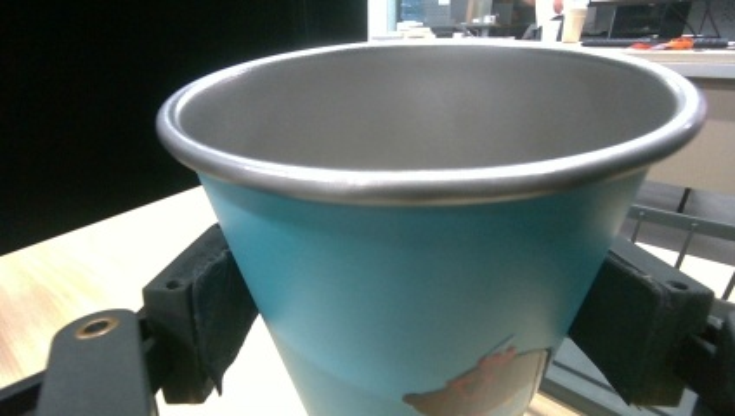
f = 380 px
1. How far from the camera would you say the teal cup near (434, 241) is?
4.1 cm.
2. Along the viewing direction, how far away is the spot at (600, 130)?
About 7.6 cm from the camera.
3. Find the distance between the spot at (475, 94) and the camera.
Depth: 10.0 cm.
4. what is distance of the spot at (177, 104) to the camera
Close to 6.4 cm.
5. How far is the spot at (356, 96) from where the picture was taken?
It's 10.6 cm away.
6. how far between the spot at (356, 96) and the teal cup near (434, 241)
Straight line: 7.4 cm.
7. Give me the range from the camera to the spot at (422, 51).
Roughly 10.0 cm.
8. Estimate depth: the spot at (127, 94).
It's about 91.1 cm away.
